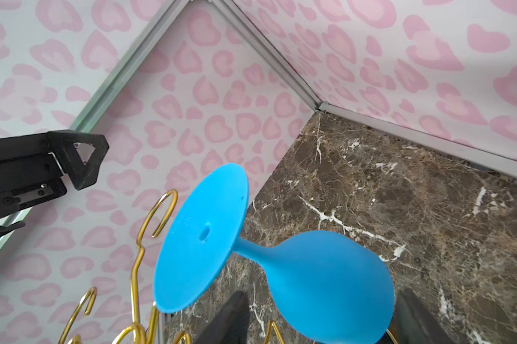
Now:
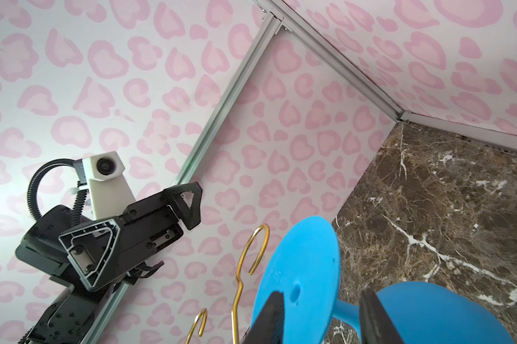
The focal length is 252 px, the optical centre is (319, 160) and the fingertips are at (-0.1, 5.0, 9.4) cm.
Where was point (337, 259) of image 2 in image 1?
[246, 197]
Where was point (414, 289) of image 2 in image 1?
[317, 234]
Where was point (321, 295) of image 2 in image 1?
[227, 229]
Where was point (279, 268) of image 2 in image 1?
[189, 214]
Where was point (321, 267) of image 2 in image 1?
[230, 206]
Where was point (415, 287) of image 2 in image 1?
[318, 235]
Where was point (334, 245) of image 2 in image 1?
[245, 187]
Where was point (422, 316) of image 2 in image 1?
[322, 252]
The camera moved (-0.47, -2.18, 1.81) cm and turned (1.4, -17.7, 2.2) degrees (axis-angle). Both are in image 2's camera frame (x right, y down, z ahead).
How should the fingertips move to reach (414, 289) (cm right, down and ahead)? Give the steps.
Match in image 1: (317, 234)
Lens distortion: small
With the camera's turn undone = (317, 234) rotated by (-1.4, 17.7, -2.2) degrees = (401, 243)
Disparity in y = 243 - 289 = -46 px
Pixels from centre = 243 - 160 = 83 px
Depth = (focal length * move down - pixels from centre * move ahead) / disparity = (252 * (-2.18) - 83 * 1.81) / (-46) = (-549.36 - 150.23) / (-46) = -699.59 / (-46) = 15.2 cm
Right of the camera ≈ 5.7 cm
Down from the camera ≈ 7.3 cm
From the fingertips = (right, down, depth) - fingertips = (5.7, 7.3, 15.2) - (-0.1, 5.0, 9.4) = (5.8, 2.3, 5.8) cm
Is that point where the fingertips would close? no
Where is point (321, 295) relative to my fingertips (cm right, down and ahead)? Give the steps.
Match in image 1: (227, 229)
Lens distortion: small
With the camera's turn undone = (227, 229) rotated by (-1.4, 17.7, -2.2) degrees = (311, 233)
Disparity in y = 233 - 295 = -62 px
Pixels from centre = 233 - 160 = 73 px
Depth = (focal length * move down - pixels from centre * move ahead) / disparity = (252 * (-2.18) - 73 * 1.81) / (-62) = (-549.36 - 132.13) / (-62) = -681.49 / (-62) = 11.0 cm
Right of the camera ≈ 0.1 cm
Down from the camera ≈ 5.5 cm
From the fingertips = (right, down, depth) - fingertips = (0.1, 5.5, 11.0) - (-0.1, 5.0, 9.4) = (0.2, 0.5, 1.6) cm
Is that point where the fingertips would close? maybe
